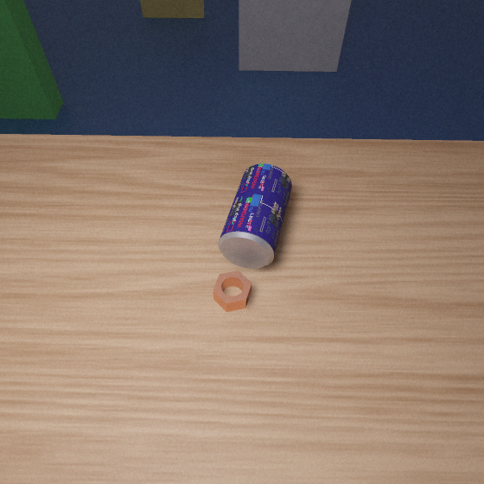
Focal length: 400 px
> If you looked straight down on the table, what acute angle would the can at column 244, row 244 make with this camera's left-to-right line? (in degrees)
75
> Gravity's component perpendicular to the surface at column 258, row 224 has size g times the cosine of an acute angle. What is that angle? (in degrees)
18
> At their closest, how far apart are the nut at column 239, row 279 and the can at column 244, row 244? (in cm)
1.6
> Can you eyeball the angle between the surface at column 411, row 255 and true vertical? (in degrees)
90
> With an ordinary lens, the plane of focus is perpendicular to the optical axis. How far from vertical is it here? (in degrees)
53
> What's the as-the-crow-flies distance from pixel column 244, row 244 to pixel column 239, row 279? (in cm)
4.1
